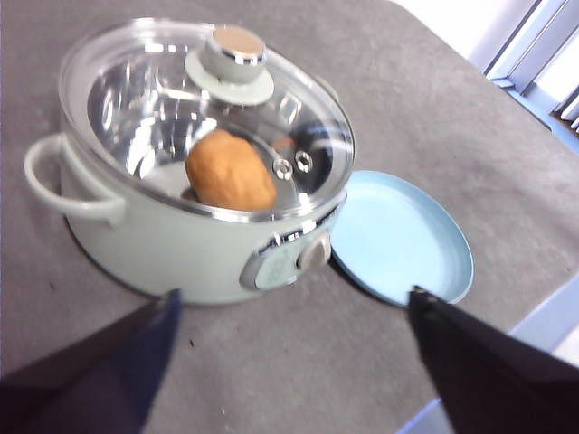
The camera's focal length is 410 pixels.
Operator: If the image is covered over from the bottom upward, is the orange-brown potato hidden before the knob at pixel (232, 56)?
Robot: Yes
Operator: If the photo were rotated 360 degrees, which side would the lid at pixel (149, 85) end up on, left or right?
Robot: Left
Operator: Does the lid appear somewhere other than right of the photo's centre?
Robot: Yes
